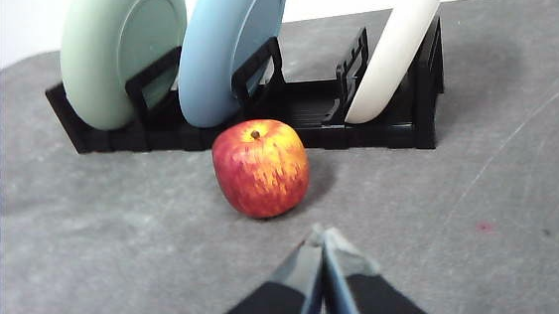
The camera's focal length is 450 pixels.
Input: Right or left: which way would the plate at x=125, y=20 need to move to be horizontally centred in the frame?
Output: Right.
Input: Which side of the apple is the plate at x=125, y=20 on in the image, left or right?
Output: Left.
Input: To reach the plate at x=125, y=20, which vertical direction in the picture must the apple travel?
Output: Up.
